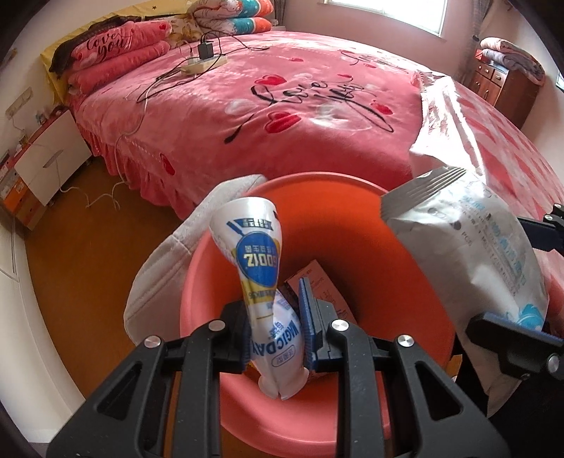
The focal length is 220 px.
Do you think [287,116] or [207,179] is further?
[207,179]

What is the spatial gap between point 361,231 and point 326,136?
0.133 m

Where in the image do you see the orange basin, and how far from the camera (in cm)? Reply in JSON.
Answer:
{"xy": [353, 226], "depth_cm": 22.6}

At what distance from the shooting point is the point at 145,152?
0.451 m

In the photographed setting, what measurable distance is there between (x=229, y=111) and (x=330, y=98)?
0.637 feet

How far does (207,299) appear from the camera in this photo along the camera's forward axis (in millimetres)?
143

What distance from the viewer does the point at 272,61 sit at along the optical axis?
1.825 feet

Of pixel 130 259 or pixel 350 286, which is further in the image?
pixel 130 259

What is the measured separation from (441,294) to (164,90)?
654mm

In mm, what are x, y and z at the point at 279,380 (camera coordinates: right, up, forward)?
(0, -62, 73)

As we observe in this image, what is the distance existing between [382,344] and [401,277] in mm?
157

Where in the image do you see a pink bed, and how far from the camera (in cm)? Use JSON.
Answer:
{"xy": [282, 106], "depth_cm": 32.0}

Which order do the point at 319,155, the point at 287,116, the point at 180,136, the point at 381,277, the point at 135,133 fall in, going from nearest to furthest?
the point at 381,277
the point at 319,155
the point at 287,116
the point at 180,136
the point at 135,133

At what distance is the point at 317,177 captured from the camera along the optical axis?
182 millimetres

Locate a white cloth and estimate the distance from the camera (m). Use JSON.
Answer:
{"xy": [169, 261], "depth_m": 0.176}

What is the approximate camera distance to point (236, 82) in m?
0.422

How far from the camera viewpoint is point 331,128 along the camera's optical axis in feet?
0.896

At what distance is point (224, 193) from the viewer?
222 mm

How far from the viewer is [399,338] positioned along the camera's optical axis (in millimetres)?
65

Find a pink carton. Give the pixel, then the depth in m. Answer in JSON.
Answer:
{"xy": [317, 282], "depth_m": 0.289}

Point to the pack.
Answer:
(469, 254)

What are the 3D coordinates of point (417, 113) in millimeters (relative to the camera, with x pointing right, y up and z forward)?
(315, 262, 359)
